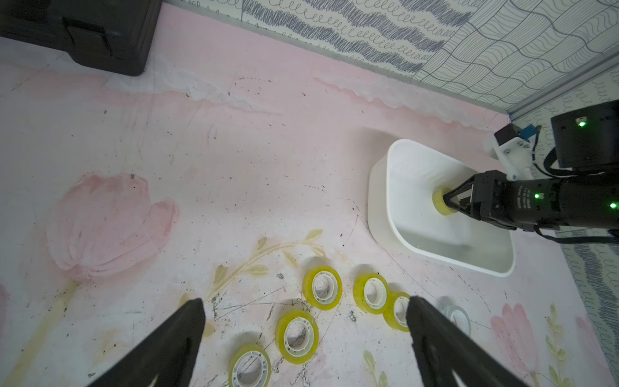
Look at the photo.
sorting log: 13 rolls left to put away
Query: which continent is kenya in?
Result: kenya is in africa.
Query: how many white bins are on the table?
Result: just one
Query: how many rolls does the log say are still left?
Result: 13 rolls
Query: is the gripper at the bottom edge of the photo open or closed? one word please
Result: open
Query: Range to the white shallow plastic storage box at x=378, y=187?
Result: 32.0 centimetres
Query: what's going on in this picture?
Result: small rolls of yellow tape are scattered on a pink floral surface while a black robot gripper on the right holds one over a white bin.
